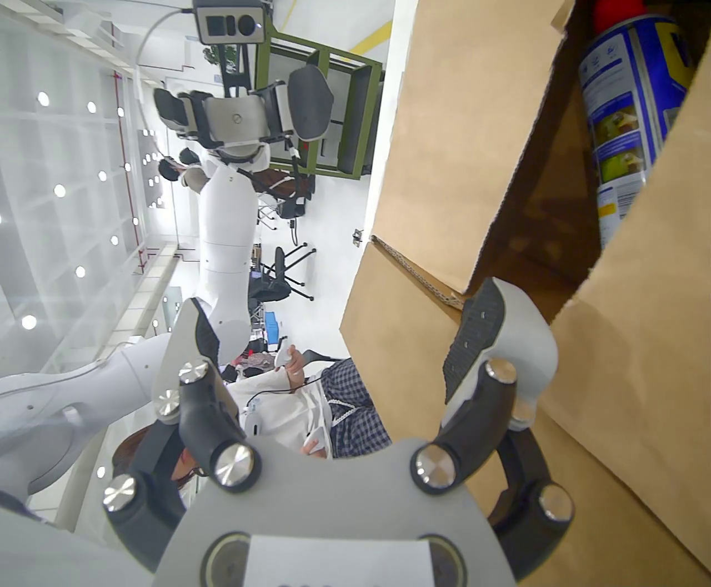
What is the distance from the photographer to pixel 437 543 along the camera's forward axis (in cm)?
4.6

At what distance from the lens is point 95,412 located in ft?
1.09

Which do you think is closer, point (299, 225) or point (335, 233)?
point (335, 233)

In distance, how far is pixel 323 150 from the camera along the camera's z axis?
1763 millimetres

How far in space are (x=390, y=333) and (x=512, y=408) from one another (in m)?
0.17

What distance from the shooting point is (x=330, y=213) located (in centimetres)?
246.6

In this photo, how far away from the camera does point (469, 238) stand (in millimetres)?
162

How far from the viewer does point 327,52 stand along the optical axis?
1258 millimetres

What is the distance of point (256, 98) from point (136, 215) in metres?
6.69

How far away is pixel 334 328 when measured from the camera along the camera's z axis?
2.49 m

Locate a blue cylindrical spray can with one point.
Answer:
(627, 122)

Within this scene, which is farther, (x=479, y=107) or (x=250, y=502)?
(x=479, y=107)

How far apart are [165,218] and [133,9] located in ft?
11.12

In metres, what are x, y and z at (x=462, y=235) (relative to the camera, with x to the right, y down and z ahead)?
(0.074, -0.029, 0.166)

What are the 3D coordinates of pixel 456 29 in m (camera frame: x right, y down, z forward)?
(0.069, -0.157, 0.153)

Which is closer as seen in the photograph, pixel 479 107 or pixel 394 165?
pixel 479 107

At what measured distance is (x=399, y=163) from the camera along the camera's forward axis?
0.22 meters

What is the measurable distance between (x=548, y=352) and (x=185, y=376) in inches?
4.25
